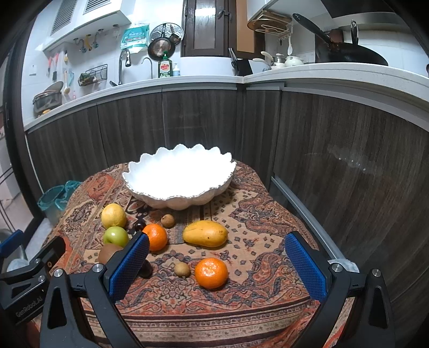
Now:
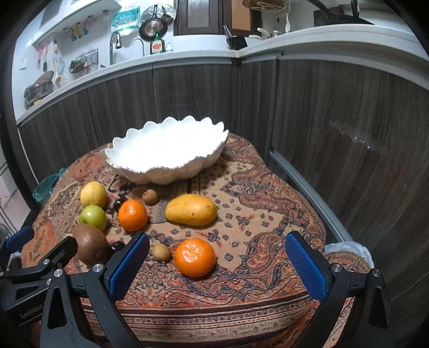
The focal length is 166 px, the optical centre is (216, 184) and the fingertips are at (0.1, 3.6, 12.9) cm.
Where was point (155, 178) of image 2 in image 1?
[173, 204]
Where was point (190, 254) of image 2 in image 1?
[209, 270]
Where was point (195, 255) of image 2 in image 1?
[213, 271]
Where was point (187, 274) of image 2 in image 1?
[205, 286]
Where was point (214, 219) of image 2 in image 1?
[225, 241]
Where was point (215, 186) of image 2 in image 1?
[224, 212]
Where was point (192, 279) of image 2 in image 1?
[209, 290]
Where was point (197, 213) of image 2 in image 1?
[212, 237]
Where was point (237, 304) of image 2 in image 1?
[246, 309]
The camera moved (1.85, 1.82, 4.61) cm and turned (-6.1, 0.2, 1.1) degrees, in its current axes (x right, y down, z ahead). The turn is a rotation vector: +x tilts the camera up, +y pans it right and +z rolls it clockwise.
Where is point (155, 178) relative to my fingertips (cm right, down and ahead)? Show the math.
In image 1: (173, 204)
Lens distortion: too large to triangulate
Depth by eye: about 25.6 cm
Right of the camera: about -10.0 cm
Down from the camera: about -1.0 cm
Offset = (right, down, depth) - fingertips = (-10.0, -1.0, 25.6) - (0.1, 3.6, 12.9) = (-10.1, -4.6, 12.7) cm
If I closed now, would that point be between the fingertips? no
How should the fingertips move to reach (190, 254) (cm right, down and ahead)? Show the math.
In image 1: (209, 270)
Lens distortion: large, but it has little effect on this depth
Corrected for the turn = (209, 270) rotated by (6.1, -0.2, -1.1) degrees = (210, 249)
Disparity in x = 210 - 190 = 20 px
Pixels from centre = 210 - 216 = -6 px
Depth = (focal length * move right - pixels from centre * move ahead) / disparity = (166 * 1.85 - (-6) * 4.61) / 20 = (307.1 - (-27.66)) / 20 = 334.76 / 20 = 16.7 cm
Right of the camera: about -2.9 cm
Down from the camera: about 7.6 cm
Offset = (right, down, depth) - fingertips = (-2.9, 7.6, 16.7) - (0.1, 3.6, 12.9) = (-3.0, 4.0, 3.8) cm
If I closed now, would that point be between the fingertips? no
